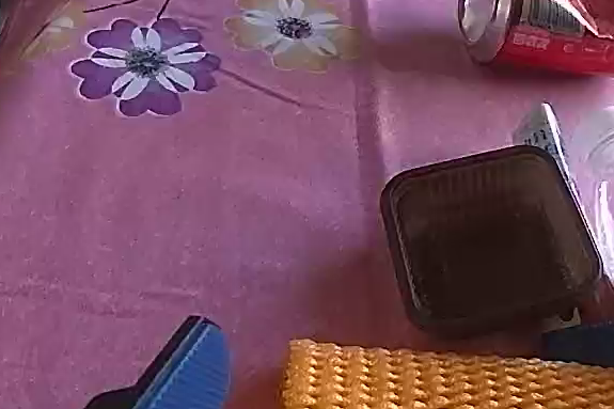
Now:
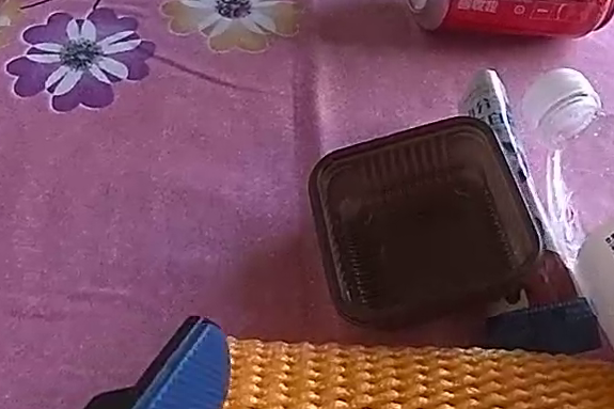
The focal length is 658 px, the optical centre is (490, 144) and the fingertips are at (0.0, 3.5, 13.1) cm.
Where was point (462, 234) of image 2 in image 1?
[520, 255]
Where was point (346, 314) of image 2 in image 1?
[416, 323]
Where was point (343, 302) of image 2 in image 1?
[414, 312]
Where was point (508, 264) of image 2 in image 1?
[564, 284]
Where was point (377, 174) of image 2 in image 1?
[444, 194]
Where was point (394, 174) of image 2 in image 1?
[460, 195]
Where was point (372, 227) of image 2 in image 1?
[436, 245]
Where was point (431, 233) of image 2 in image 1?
[491, 252]
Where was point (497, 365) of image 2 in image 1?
[557, 374]
